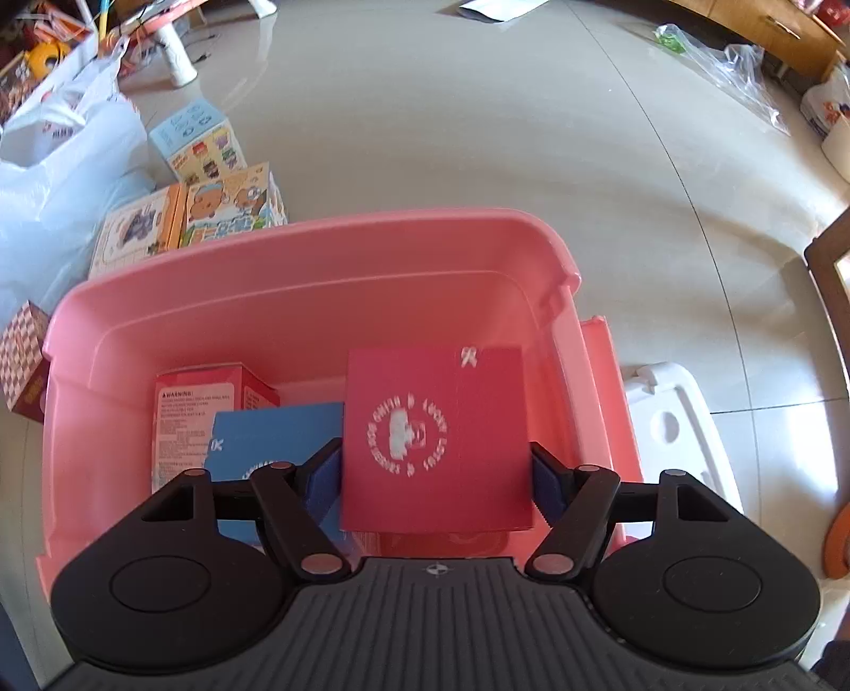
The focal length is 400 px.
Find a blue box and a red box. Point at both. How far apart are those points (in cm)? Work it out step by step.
Blue box: at (276, 441), depth ≈ 16.6 cm
Red box: at (435, 436), depth ≈ 12.6 cm
Difference in the image plane ≈ 7.3 cm
Depth difference = 16.6 − 12.6 = 4.0 cm
Total distance = √(difference in the image plane² + depth difference²) = √(7.3² + 4.0²) = 8.3 cm
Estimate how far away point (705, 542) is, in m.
0.057
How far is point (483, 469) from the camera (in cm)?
12.3
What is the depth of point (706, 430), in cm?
27.0
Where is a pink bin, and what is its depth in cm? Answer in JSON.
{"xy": [319, 298], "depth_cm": 19.5}
